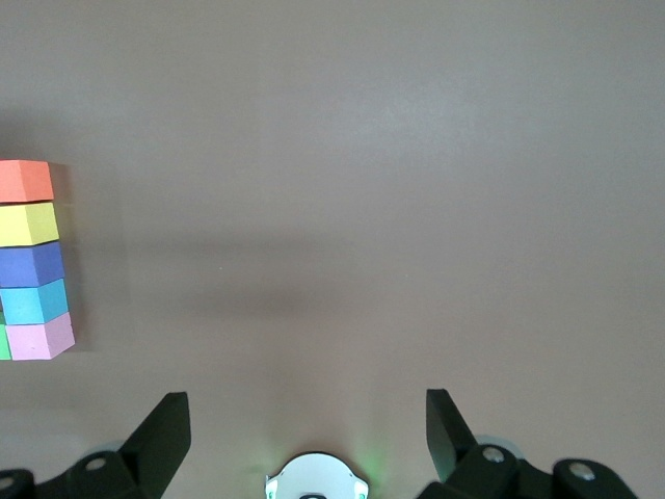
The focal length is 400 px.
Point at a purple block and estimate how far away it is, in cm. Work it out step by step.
Position in the image: (31, 265)
Edge pixels: (28, 246), (33, 285)
Span in pixels = sqrt((33 - 28)^2 + (285 - 246)^2) = 39 px
True span: about 6.1 cm
Distance from the camera = focal length * true span / span in pixels = 400 * 6.1 / 39 = 62.6 cm
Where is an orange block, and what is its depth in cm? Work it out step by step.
Position in the image: (24, 179)
Edge pixels: (27, 160), (27, 202)
Span in pixels = 202 - 160 = 42 px
True span: about 6.2 cm
Distance from the camera = focal length * true span / span in pixels = 400 * 6.2 / 42 = 59.0 cm
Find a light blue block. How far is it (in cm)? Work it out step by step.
Position in the image: (26, 306)
Edge pixels: (32, 288), (37, 323)
Span in pixels = sqrt((37 - 32)^2 + (323 - 288)^2) = 35 px
True span: about 5.6 cm
Distance from the camera = focal length * true span / span in pixels = 400 * 5.6 / 35 = 64.0 cm
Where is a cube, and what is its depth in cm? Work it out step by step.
Position in the image: (26, 224)
Edge pixels: (27, 204), (29, 245)
Span in pixels = sqrt((29 - 27)^2 + (245 - 204)^2) = 41 px
True span: about 6.1 cm
Distance from the camera = focal length * true span / span in pixels = 400 * 6.1 / 41 = 59.5 cm
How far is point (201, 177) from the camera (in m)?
0.637
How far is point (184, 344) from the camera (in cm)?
69.6
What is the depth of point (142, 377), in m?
0.711
